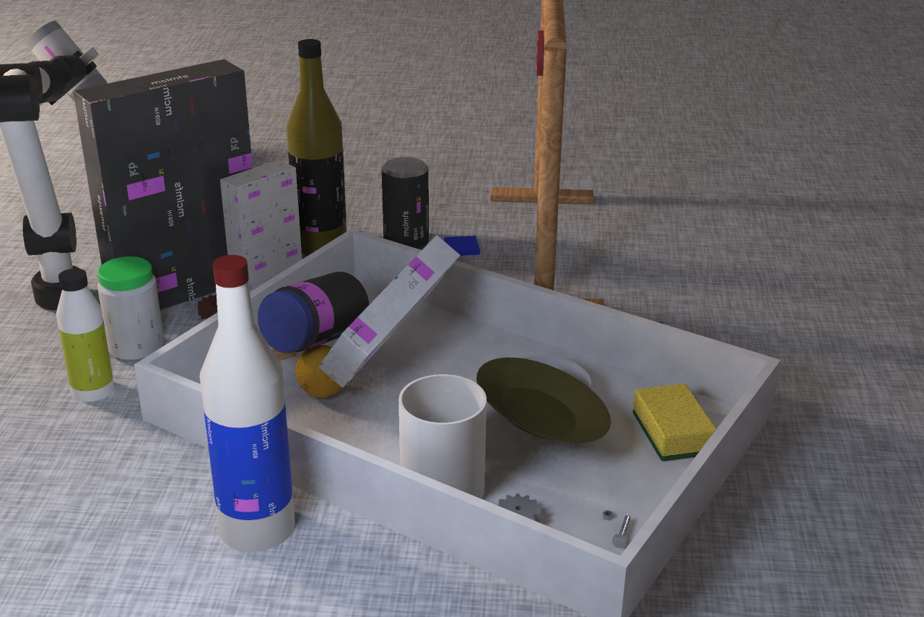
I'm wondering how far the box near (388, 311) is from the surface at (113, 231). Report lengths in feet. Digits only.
1.3
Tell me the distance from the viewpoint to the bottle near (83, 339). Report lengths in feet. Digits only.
4.4
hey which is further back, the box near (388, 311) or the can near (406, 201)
can
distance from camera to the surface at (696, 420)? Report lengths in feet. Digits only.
4.3
